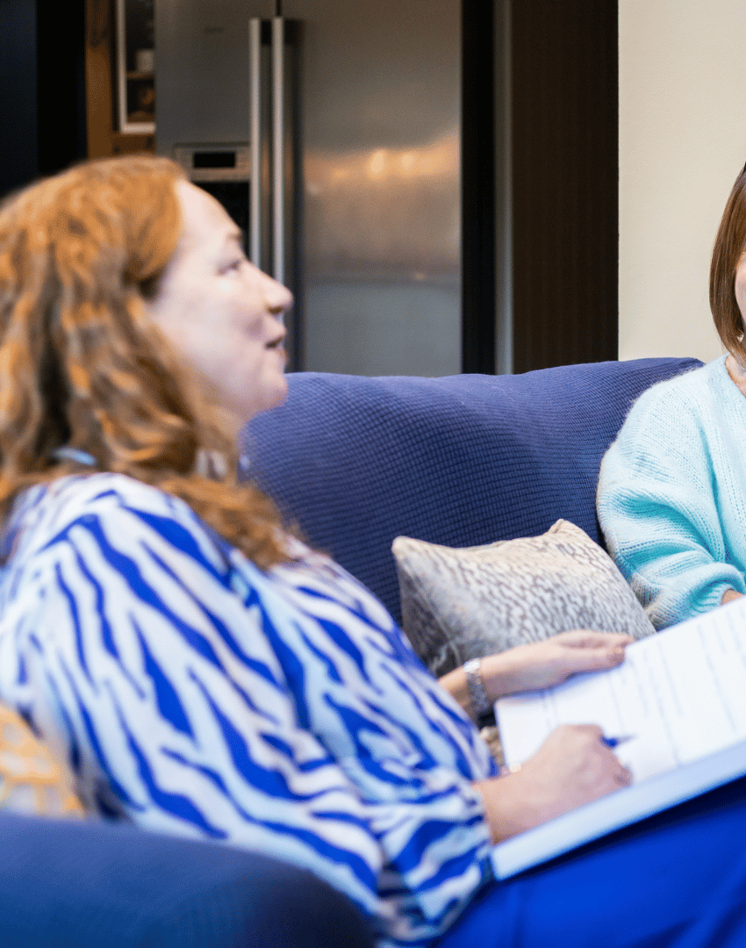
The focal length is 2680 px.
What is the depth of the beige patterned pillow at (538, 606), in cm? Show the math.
Edge pixels: (402, 628), (629, 586)
Real span ≈ 22.9 cm
Span in pixels = √((629 − 402)² + (628 − 586)²) = 231 px
Distance from the camera = focal length × real span ÷ span in pixels = 2680 × 22.9 ÷ 231 = 265.7 cm
